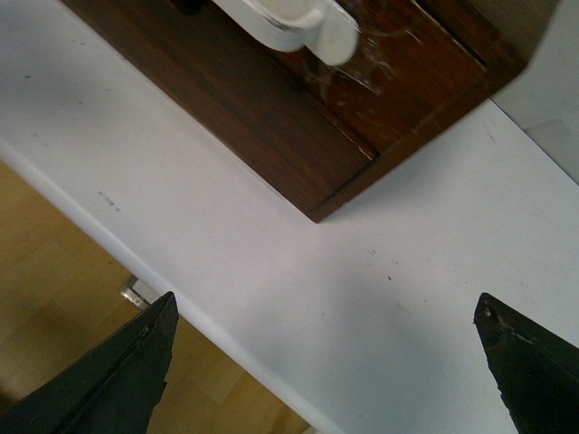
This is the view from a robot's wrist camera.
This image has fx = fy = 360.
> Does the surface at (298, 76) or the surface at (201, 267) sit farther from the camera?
surface at (201, 267)
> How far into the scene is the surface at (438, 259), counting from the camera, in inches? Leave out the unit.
14.4
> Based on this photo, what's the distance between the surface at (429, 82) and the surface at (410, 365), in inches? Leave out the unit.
9.6
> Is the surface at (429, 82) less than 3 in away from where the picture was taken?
no
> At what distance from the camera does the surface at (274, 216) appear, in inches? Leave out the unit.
12.3
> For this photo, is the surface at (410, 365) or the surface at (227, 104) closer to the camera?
surface at (227, 104)
